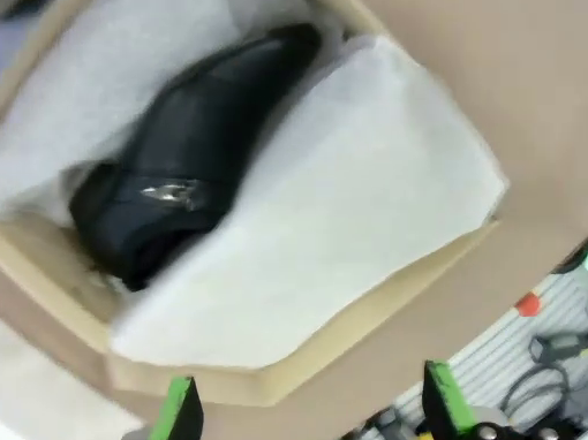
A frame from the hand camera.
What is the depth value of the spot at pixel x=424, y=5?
Roughly 0.350m.
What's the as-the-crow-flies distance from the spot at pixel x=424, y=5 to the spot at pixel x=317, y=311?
Around 0.324m.
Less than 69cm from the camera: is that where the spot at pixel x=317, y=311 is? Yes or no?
Yes.
